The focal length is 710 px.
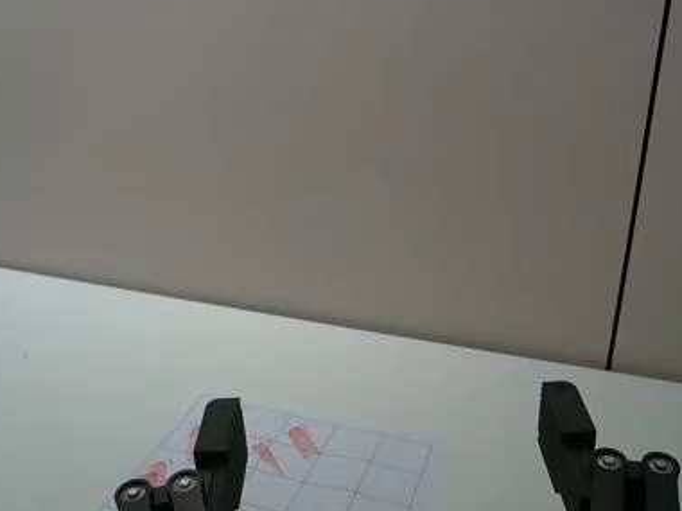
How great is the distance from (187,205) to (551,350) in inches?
14.90

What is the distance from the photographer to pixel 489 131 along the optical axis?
1.925 feet

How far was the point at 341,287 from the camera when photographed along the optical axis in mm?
692

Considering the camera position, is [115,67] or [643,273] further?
[115,67]

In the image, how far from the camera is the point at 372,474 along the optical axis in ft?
1.701

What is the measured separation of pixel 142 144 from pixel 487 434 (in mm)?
420

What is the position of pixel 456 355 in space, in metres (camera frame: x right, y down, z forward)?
(0.107, 0.092, 0.651)

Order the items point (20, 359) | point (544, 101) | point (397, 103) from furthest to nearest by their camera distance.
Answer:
point (20, 359)
point (397, 103)
point (544, 101)

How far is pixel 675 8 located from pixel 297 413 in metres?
0.428

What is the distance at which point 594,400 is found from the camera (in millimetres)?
591

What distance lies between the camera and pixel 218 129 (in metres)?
0.664

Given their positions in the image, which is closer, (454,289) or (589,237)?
(589,237)

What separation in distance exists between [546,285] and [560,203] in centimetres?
8.0

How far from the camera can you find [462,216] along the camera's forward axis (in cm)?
62.5

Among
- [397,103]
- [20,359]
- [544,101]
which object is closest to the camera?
[544,101]

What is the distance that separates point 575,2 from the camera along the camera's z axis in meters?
0.526

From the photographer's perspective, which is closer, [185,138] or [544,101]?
[544,101]

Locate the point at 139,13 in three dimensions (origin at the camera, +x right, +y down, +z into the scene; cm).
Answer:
(-18.2, -22.0, 63.9)

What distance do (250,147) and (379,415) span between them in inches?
10.66

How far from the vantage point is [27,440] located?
551 millimetres

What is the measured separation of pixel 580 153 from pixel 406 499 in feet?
1.002

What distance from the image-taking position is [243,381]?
0.619m

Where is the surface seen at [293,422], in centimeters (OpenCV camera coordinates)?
(-3.7, 13.3, 57.0)
